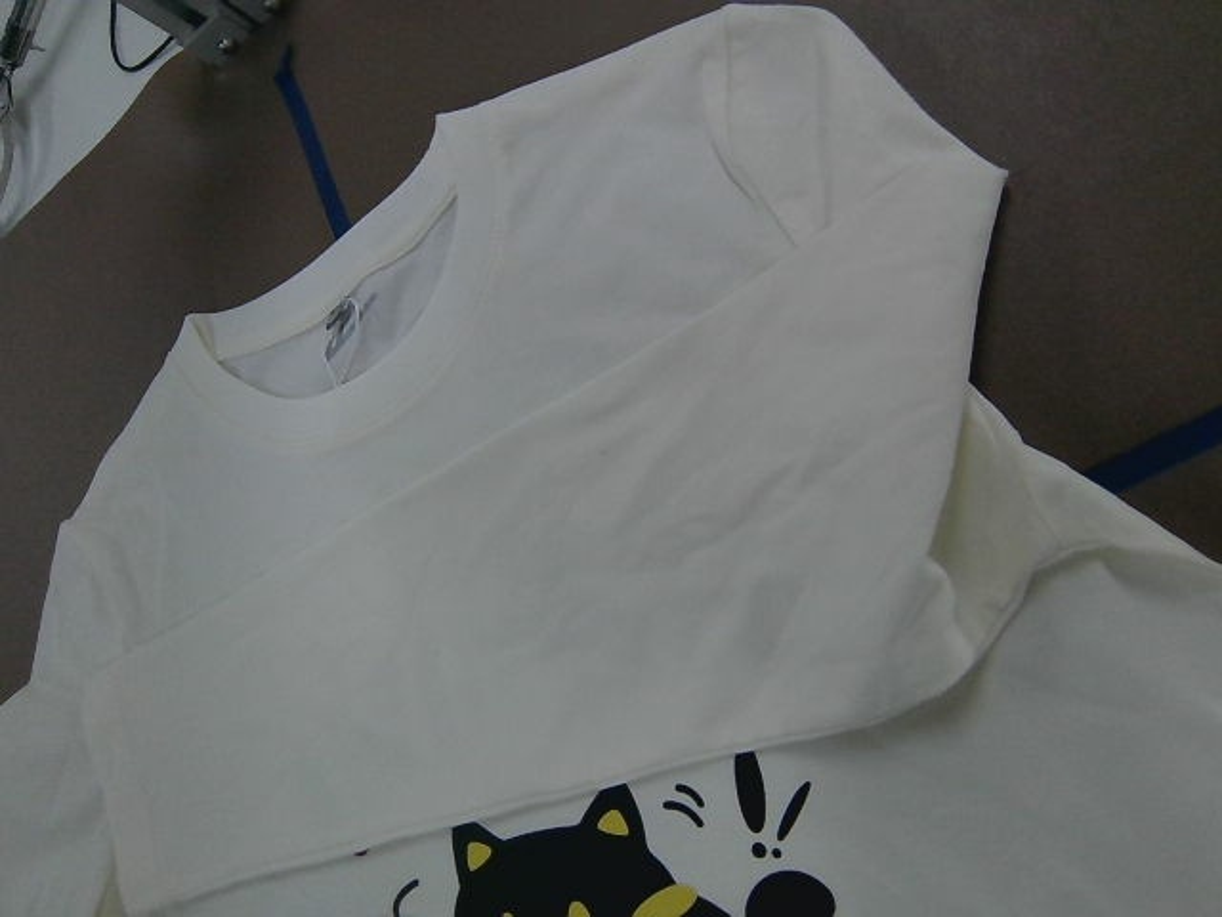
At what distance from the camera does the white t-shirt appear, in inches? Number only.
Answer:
12.9
